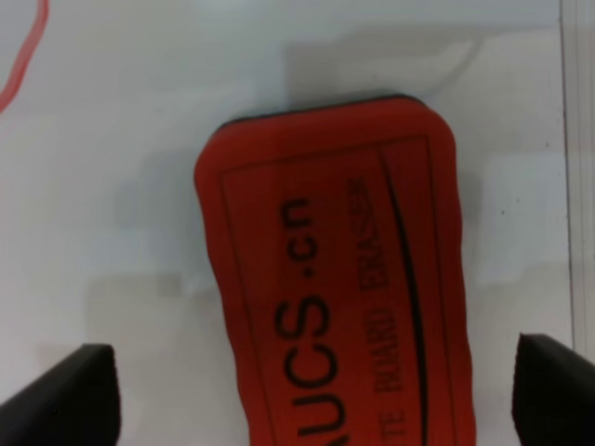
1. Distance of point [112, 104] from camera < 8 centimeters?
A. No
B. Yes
A
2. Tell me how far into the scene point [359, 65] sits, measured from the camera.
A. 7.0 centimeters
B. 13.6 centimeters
B
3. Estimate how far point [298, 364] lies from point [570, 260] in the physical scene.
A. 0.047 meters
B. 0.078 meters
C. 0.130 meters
B
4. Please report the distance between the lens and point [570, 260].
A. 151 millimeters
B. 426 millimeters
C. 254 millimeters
A
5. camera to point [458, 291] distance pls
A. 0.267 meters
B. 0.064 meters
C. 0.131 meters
C
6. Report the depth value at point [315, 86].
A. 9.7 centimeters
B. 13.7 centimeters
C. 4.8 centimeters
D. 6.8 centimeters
B
